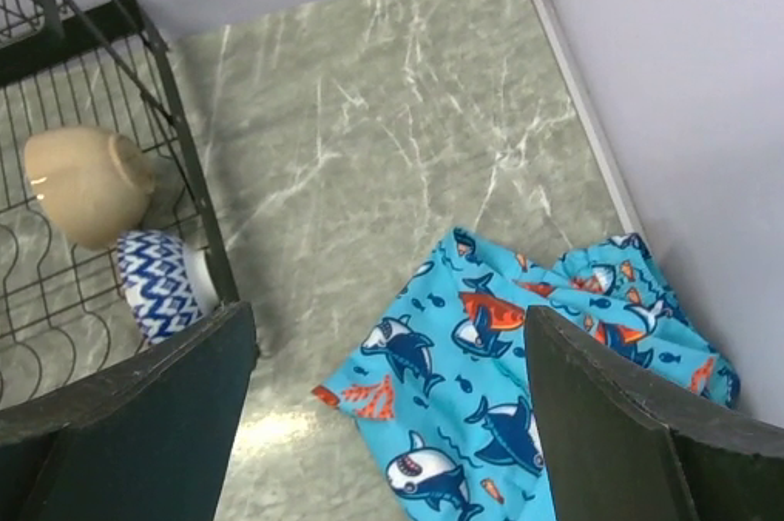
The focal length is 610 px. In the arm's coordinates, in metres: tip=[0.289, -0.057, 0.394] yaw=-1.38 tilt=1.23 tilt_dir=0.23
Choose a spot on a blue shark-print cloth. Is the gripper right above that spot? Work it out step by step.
Blue shark-print cloth: pixel (434, 384)
Spot straight below the gripper: (456, 418)
Gap right in the picture ≈ -0.018 m
Gap up in the picture ≈ 0.027 m
Picture right, in the arm's axes = (cos(yaw), sin(yaw)) = (cos(-1.38), sin(-1.38)) = (0.190, -0.982)
Picture up, in the arm's axes = (-sin(yaw), cos(yaw)) = (0.982, 0.190)
Move = gap right * picture right + gap up * picture up = -0.018 * (0.190, -0.982) + 0.027 * (0.982, 0.190) = (0.023, 0.023) m
New position = tip + move = (0.289, -0.057) + (0.023, 0.023) = (0.312, -0.034) m
Length of the move = sqrt(0.023^2 + 0.023^2) = 0.033 m
Lined up (within 0.02 m)? 0.033 >= 0.02, so no
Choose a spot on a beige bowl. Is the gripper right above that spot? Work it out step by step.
Beige bowl: pixel (91, 179)
Spot straight below the gripper: (456, 418)
Gap right in the picture ≈ -0.298 m
Gap up in the picture ≈ 0.187 m
Picture right, in the arm's axes = (cos(yaw), sin(yaw)) = (cos(-1.38), sin(-1.38)) = (0.190, -0.982)
Picture up, in the arm's axes = (-sin(yaw), cos(yaw)) = (0.982, 0.190)
Move = gap right * picture right + gap up * picture up = -0.298 * (0.190, -0.982) + 0.187 * (0.982, 0.190) = (0.127, 0.328) m
New position = tip + move = (0.289, -0.057) + (0.127, 0.328) = (0.416, 0.271) m
Length of the move = sqrt(0.127^2 + 0.328^2) = 0.352 m
Lined up (within 0.02 m)? 0.352 >= 0.02, so no
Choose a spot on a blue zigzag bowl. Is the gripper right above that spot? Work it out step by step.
Blue zigzag bowl: pixel (170, 292)
Spot straight below the gripper: (456, 418)
Gap right in the picture ≈ -0.211 m
Gap up in the picture ≈ 0.087 m
Picture right, in the arm's axes = (cos(yaw), sin(yaw)) = (cos(-1.38), sin(-1.38)) = (0.190, -0.982)
Picture up, in the arm's axes = (-sin(yaw), cos(yaw)) = (0.982, 0.190)
Move = gap right * picture right + gap up * picture up = -0.211 * (0.190, -0.982) + 0.087 * (0.982, 0.190) = (0.045, 0.224) m
New position = tip + move = (0.289, -0.057) + (0.045, 0.224) = (0.334, 0.167) m
Length of the move = sqrt(0.045^2 + 0.224^2) = 0.228 m
Lined up (within 0.02 m)? 0.228 >= 0.02, so no
